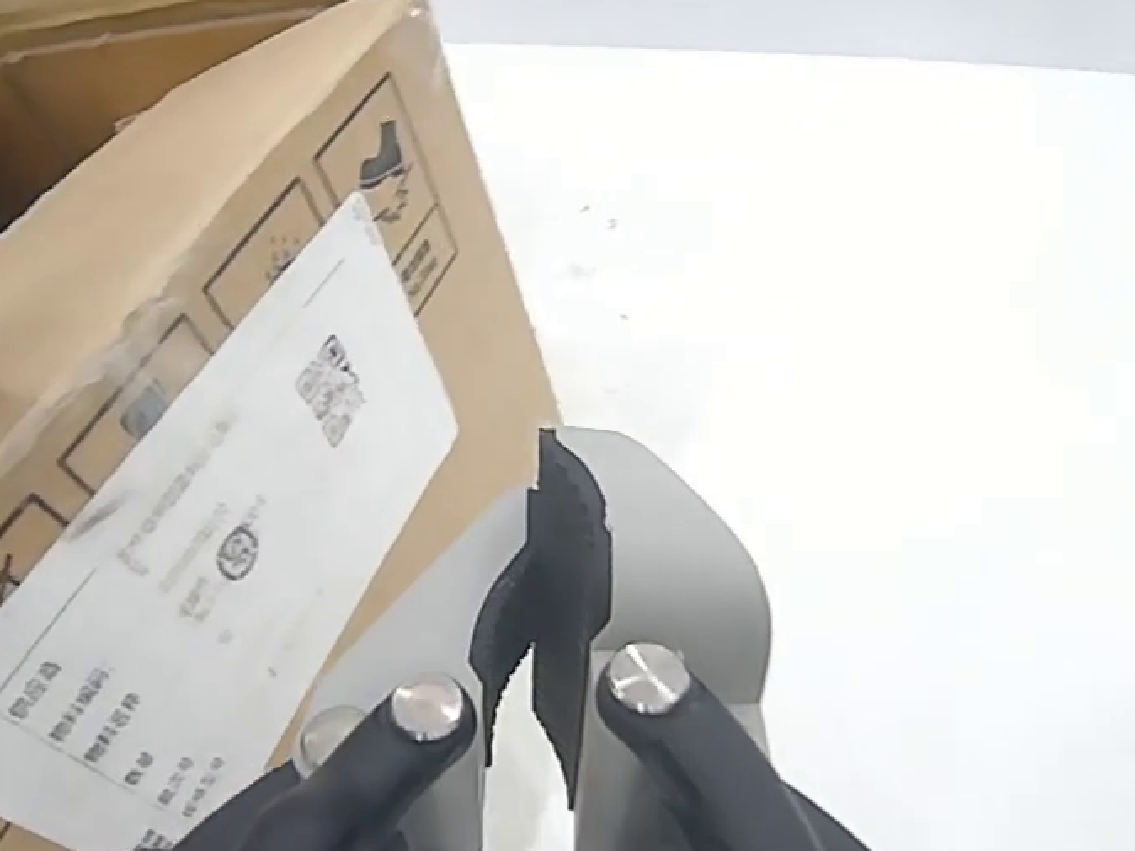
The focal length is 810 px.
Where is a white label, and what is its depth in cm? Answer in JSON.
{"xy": [209, 528], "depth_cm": 14.9}
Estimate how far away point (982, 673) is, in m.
0.217
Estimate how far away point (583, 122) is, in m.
0.436
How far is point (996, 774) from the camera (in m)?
0.201
